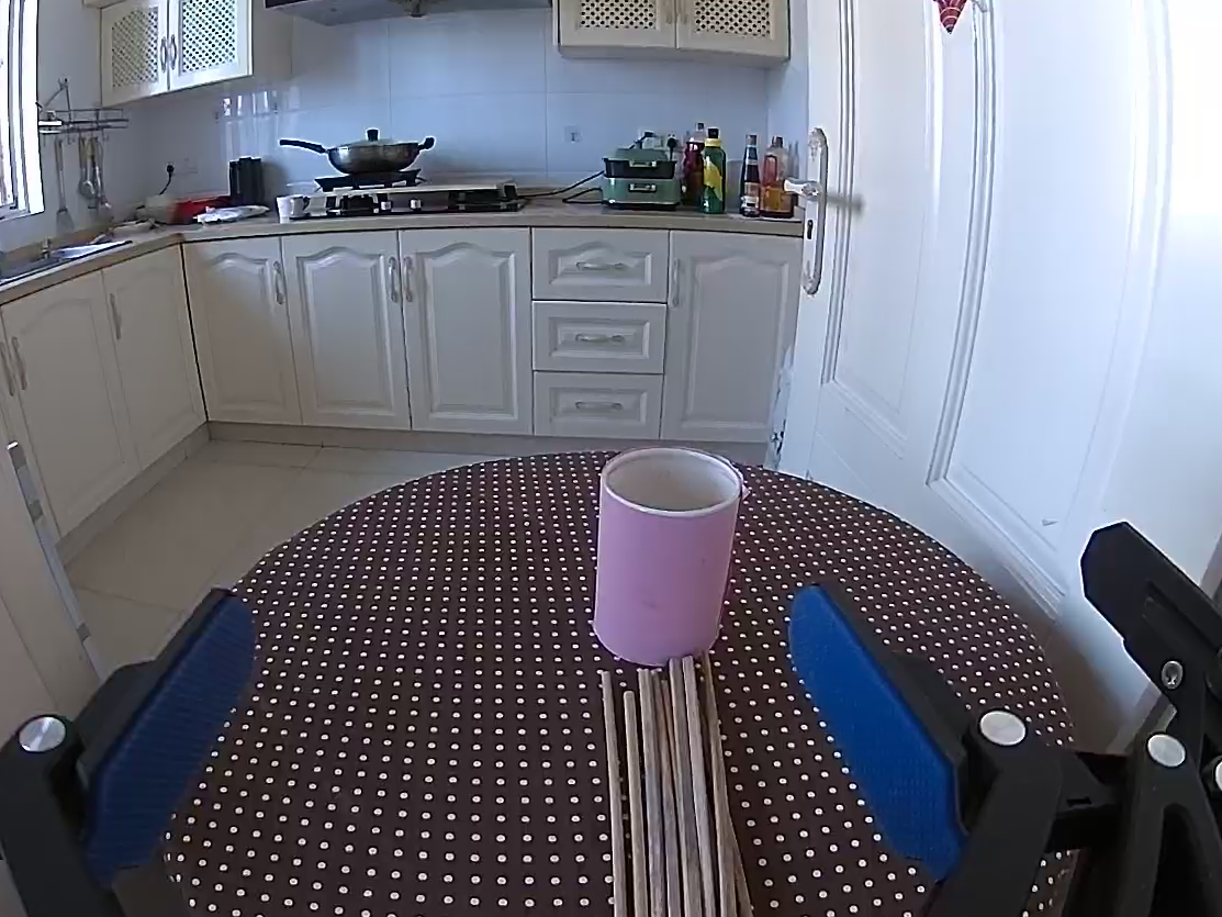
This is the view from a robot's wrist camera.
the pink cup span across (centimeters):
7.0
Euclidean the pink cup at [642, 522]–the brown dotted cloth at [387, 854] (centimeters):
20.1
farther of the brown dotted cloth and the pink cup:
pink cup
